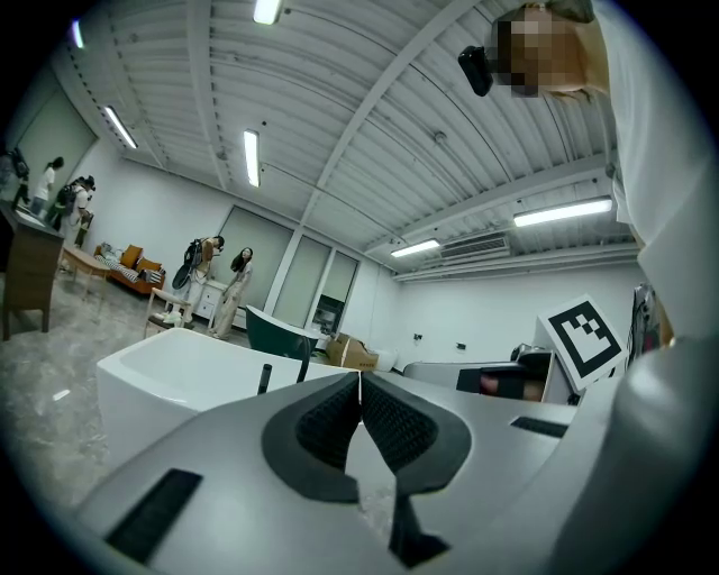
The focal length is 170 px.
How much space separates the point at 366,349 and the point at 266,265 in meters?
2.95

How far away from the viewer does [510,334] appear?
229.1 centimetres

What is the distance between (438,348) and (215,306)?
460.4cm

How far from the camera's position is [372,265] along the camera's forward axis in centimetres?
485.9

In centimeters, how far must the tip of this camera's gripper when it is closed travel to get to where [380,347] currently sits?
504.1

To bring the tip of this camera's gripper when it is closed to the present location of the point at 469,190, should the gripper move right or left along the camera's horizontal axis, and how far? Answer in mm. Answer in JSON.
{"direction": "right", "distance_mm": 1438}

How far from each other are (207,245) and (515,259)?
515.0 centimetres

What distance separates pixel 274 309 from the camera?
3691mm

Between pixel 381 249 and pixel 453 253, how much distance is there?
1810mm

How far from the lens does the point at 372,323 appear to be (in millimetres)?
4747

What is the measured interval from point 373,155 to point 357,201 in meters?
1.04

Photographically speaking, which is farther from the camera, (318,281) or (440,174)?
(318,281)

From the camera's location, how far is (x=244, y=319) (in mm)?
3319

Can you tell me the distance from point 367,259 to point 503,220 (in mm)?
3418

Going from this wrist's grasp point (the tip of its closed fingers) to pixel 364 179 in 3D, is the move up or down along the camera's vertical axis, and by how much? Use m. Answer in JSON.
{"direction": "up", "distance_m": 1.693}

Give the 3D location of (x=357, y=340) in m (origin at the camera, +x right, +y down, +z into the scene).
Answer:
(-0.024, 1.030, 3.249)

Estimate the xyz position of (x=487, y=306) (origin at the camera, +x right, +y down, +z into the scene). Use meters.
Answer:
(2.486, 0.337, 2.828)

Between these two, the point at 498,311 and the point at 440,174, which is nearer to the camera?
the point at 440,174

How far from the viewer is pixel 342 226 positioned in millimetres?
3832

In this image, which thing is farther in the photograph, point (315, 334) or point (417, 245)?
point (315, 334)

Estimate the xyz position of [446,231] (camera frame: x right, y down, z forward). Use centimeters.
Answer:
(160.3, -104.4, 281.6)

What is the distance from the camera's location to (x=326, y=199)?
117.70 inches

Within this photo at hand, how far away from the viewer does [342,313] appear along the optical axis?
14.950ft

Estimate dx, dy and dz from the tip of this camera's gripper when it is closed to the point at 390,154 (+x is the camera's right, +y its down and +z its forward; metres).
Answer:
(0.375, -1.698, 1.621)

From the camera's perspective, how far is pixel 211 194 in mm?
2910

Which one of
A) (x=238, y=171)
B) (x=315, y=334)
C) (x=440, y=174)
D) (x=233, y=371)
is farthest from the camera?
(x=315, y=334)

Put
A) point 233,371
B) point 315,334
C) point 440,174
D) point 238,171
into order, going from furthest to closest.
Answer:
point 315,334
point 238,171
point 440,174
point 233,371
